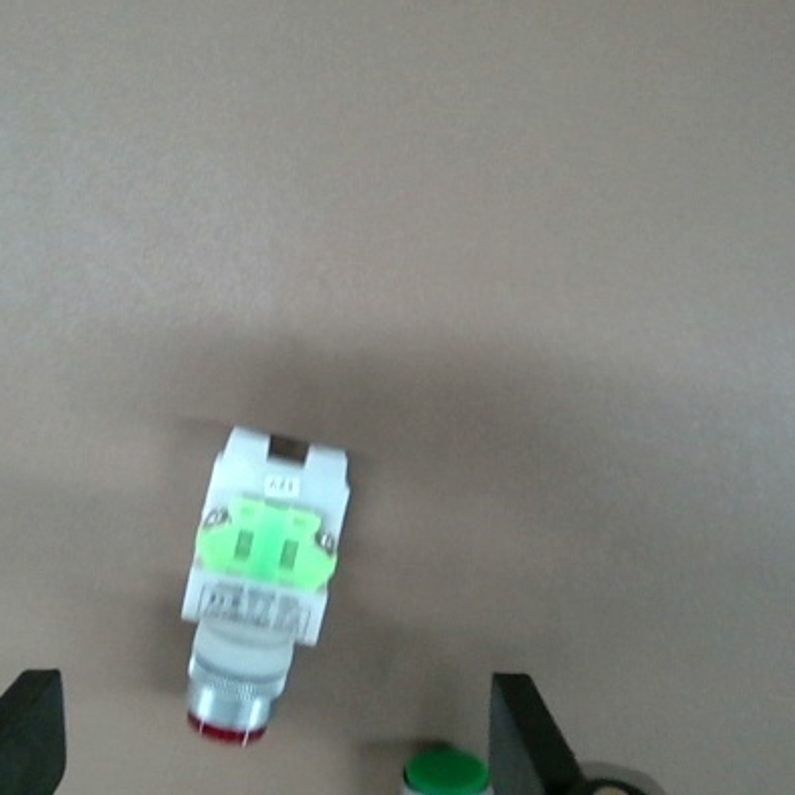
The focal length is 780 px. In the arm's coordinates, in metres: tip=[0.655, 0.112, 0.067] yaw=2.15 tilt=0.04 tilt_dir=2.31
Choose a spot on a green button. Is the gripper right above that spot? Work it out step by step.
Green button: at (450, 775)
Spot straight below the gripper: (280, 647)
Gap right in the image ≈ 0.050 m
Gap up in the image ≈ -0.047 m
Image right, in the arm's axes = (cos(yaw), sin(yaw)) = (cos(2.15), sin(2.15)) = (-0.547, 0.837)
Image up, in the arm's axes = (-sin(yaw), cos(yaw)) = (-0.837, -0.547)
Move = gap right · image right + gap up · image up = 0.050 · (-0.547, 0.837) + (-0.047) · (-0.837, -0.547) = (0.012, 0.068) m
Target = tip + move = (0.655, 0.112) + (0.012, 0.068) = (0.667, 0.180) m
Length of the move = √(0.012² + 0.068²) = 0.069 m
Lined up (within 0.02 m)? 0.069 ≥ 0.02, so no
